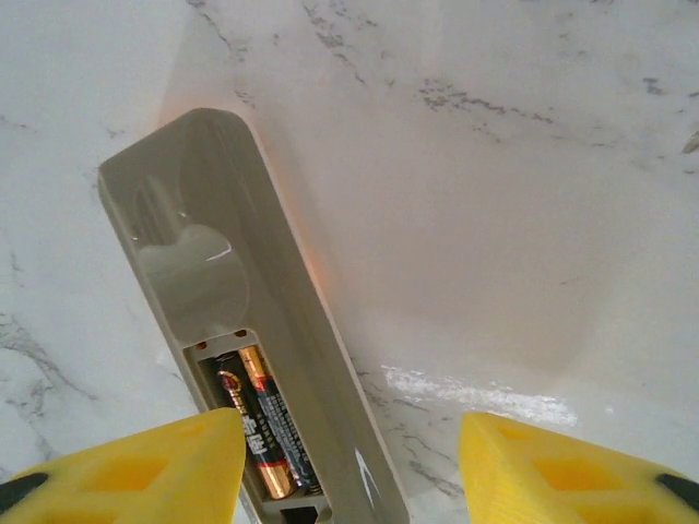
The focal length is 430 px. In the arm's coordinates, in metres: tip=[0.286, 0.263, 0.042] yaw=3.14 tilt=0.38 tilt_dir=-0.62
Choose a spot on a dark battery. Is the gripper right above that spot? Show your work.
Dark battery: at (270, 399)
Going straight down, the gripper lands at: (387, 370)
Error right in the image: about -0.026 m
Error up in the image: about -0.002 m
Image right, in the arm's axes = (cos(yaw), sin(yaw)) = (cos(3.14), sin(3.14)) = (-1.000, 0.002)
Image up, in the arm's axes = (-sin(yaw), cos(yaw)) = (-0.002, -1.000)
Move = error right * image right + error up * image up = -0.026 * (-1.000, 0.002) + (-0.002) * (-0.002, -1.000) = (0.026, 0.002) m
Goal = tip + move = (0.286, 0.263) + (0.026, 0.002) = (0.312, 0.265) m
Distance to move = sqrt(0.026^2 + 0.002^2) = 0.026 m
Lined up (within 0.02 m)? 0.026 >= 0.02, so no
